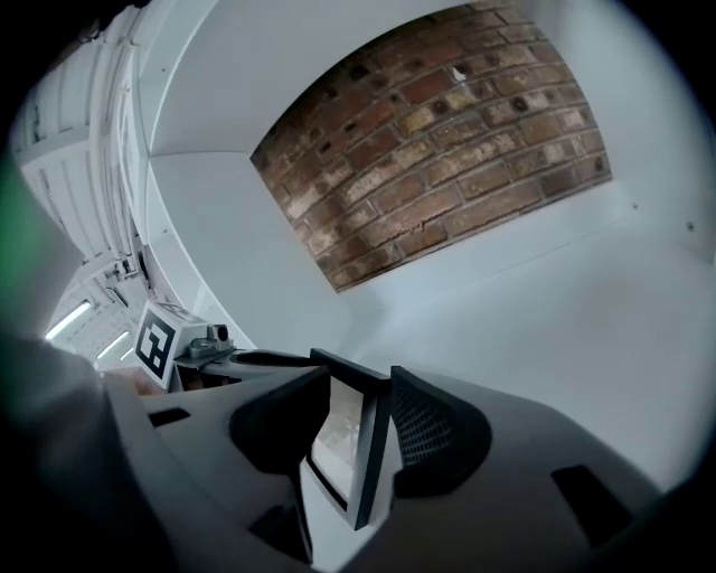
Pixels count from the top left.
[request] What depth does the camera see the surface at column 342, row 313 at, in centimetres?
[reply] 41.3
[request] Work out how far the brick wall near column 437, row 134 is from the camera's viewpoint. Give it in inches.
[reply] 10.3
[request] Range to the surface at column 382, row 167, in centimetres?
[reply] 32.9
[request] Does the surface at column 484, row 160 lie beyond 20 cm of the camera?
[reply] Yep.
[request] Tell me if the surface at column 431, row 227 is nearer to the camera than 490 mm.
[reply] Yep.
